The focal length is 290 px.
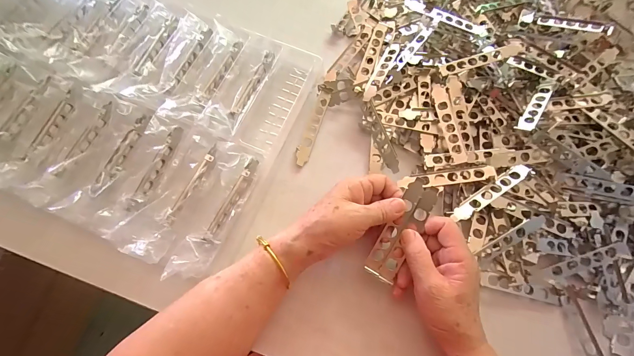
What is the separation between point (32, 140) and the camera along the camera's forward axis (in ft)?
1.216

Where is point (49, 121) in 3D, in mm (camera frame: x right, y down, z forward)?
(-350, -73, 381)

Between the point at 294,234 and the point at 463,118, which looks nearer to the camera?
the point at 294,234

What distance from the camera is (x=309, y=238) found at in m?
0.298

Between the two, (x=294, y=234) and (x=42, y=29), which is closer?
(x=294, y=234)

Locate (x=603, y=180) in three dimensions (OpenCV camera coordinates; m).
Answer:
(0.372, 0.003, 0.378)

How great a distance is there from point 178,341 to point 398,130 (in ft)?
1.178

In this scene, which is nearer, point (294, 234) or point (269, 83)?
point (294, 234)

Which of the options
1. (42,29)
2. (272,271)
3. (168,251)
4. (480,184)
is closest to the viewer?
(272,271)

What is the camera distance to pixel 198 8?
0.607 m

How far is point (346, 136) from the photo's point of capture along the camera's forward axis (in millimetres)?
421

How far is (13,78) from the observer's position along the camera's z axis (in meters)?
0.389

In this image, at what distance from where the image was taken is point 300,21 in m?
0.753

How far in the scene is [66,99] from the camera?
390 millimetres

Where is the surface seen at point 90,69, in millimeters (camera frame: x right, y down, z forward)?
(-299, -143, 384)

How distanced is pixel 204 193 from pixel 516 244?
1.280 ft

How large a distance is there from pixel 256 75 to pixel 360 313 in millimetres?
348

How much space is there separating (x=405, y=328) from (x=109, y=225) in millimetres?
367

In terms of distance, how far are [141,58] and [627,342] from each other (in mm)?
716

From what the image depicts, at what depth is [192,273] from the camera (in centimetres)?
32.0

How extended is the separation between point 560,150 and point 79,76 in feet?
2.067

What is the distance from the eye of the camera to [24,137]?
36.5 centimetres

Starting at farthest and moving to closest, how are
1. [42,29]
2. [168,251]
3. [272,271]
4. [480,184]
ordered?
[42,29]
[480,184]
[168,251]
[272,271]
